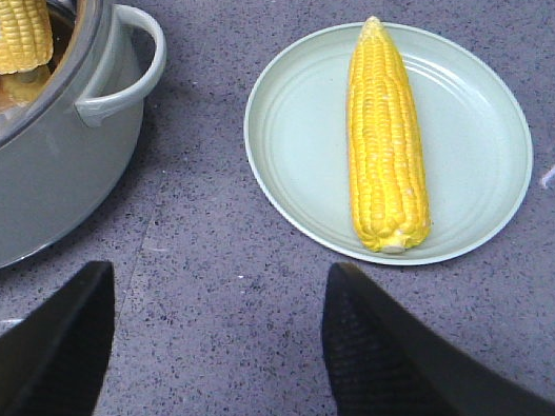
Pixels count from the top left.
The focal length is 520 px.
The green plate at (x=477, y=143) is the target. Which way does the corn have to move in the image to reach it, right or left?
Right.
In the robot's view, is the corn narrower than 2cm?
No.
